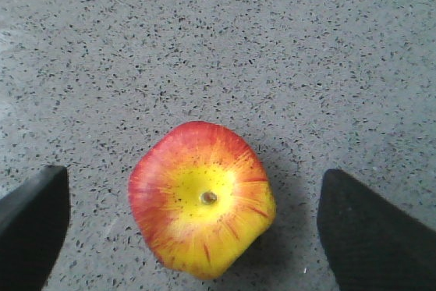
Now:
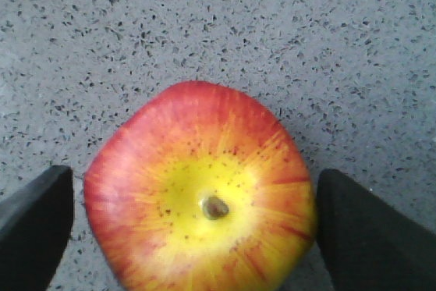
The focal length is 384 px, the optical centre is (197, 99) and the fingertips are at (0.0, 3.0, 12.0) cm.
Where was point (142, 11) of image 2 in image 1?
[160, 77]
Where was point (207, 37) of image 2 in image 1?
[206, 94]
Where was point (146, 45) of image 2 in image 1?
[163, 100]
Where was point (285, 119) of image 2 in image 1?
[262, 153]
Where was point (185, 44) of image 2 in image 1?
[190, 100]
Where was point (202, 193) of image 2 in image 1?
[201, 189]
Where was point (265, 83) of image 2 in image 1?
[248, 127]
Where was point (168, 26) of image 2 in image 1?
[178, 87]
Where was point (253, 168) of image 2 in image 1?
[231, 172]
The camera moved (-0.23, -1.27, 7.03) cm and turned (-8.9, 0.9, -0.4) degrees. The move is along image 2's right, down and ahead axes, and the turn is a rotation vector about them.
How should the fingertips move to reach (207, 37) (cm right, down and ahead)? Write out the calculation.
Match in image 1: (206, 94)
Lens distortion: small
Without the rotation = (206, 94) rotated by (8.9, -0.9, 0.4) degrees = (200, 34)
Disparity in x = 200 - 207 = -7 px, too small to triangulate
Depth by eye ≈ 16.7 cm
Right of the camera = (x - centre x) × depth / focal length = (207 - 197) × 16.7 / 384 = 0.4 cm
Down from the camera = (y - centre y) × depth / focal length = (37 - 99) × 16.7 / 384 = -2.7 cm
Offset = (right, down, depth) - fingertips = (0.4, -2.7, 16.7) - (0.0, 3.0, 12.0) = (0.4, -5.7, 4.7) cm
Would closing now pinch that exact spot? no
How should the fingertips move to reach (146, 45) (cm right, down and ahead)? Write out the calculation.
Match in image 1: (163, 100)
Lens distortion: small
Without the rotation = (163, 100) rotated by (8.9, -0.9, 0.4) degrees = (157, 40)
Disparity in x = 157 - 146 = 11 px
Pixels from centre = 157 - 197 = -40 px
Depth = (focal length × move right - pixels from centre × move ahead) / disparity = (384 × (-0.23) - (-40) × 7.03) / 11 = (-88.32 - (-281.2)) / 11 = 192.88 / 11 = 17.5 cm
Right of the camera = (x - centre x) × depth / focal length = (146 - 197) × 17.5 / 384 = -2.3 cm
Down from the camera = (y - centre y) × depth / focal length = (45 - 99) × 17.5 / 384 = -2.5 cm
Offset = (right, down, depth) - fingertips = (-2.3, -2.5, 17.5) - (0.0, 3.0, 12.0) = (-2.3, -5.5, 5.5) cm
Would closing now pinch that exact spot? no
